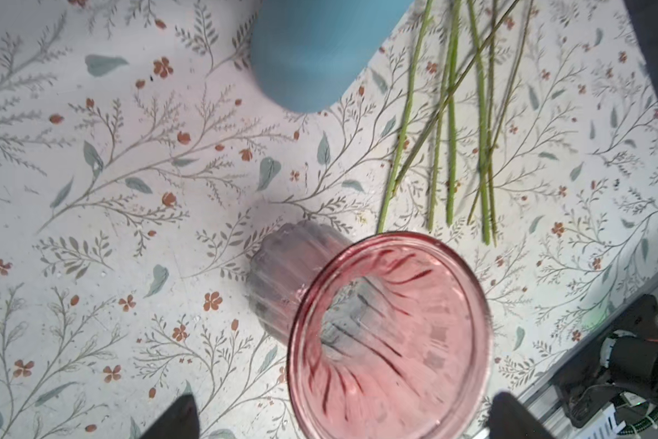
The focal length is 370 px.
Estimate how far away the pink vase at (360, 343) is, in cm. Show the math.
Real span ≈ 9.8 cm
Opposite edges: (287, 371), (484, 296)
Span in the image = √((484 - 287)² + (371 - 296)²) = 211 px
Depth = focal length × real span / span in the image = 370 × 9.8 / 211 = 17.2 cm
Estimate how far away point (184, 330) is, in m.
0.33
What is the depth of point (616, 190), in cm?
51.2
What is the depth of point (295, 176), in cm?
37.0
